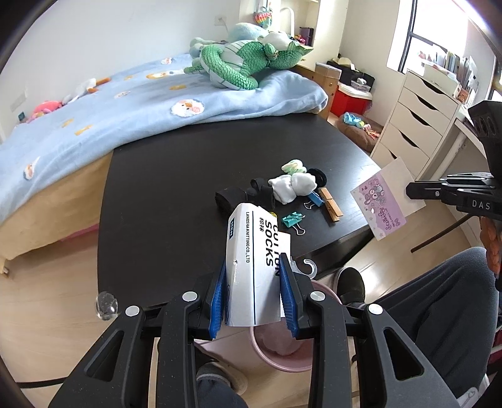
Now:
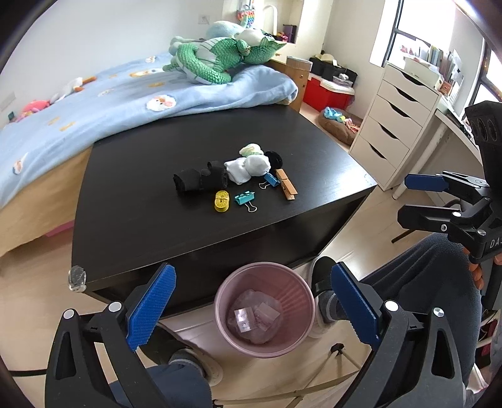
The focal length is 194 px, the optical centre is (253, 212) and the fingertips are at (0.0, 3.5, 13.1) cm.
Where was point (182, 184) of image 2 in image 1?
[228, 204]
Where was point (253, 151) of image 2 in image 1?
[296, 168]
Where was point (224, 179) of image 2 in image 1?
[273, 200]
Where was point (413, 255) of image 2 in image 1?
[442, 274]
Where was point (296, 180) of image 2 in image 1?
[338, 199]
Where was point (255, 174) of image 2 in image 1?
[301, 194]
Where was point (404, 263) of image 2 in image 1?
[434, 281]
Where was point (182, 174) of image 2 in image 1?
[226, 193]
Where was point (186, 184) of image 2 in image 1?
[232, 204]
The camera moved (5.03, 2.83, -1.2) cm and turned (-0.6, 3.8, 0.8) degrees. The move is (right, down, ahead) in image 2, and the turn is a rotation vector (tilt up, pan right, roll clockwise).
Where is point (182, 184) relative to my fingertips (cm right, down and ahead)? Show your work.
Same point in image 1: (228, 204)
Lens distortion: too large to triangulate
Depth by eye ~ 25.9 cm
Right of the camera ~ -10.0 cm
Down from the camera ~ -4.1 cm
From the fingertips = (right, down, depth) - fingertips = (-10.0, -4.1, 25.9) - (0.0, 3.5, 13.1) = (-10.0, -7.6, 12.8) cm
Is that point where the fingertips would close? no
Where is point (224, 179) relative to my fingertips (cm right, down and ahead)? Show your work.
Same point in image 1: (273, 200)
Lens distortion: small
With the camera's turn undone = (273, 200) rotated by (0.6, -3.8, -0.8) degrees = (260, 198)
Parallax in x = 260 - 224 = 36 px
Pixels from centre = 260 - 253 = 7 px
Depth = (focal length * move right - pixels from centre * move ahead) / parallax = (194 * 5.03 - 7 * (-1.2)) / 36 = (975.82 - (-8.4)) / 36 = 984.22 / 36 = 27.3 cm
Right of the camera ~ -4.1 cm
Down from the camera ~ -4.8 cm
From the fingertips = (right, down, depth) - fingertips = (-4.1, -4.8, 27.3) - (0.0, 3.5, 13.1) = (-4.1, -8.3, 14.2) cm
Is that point where the fingertips would close? no
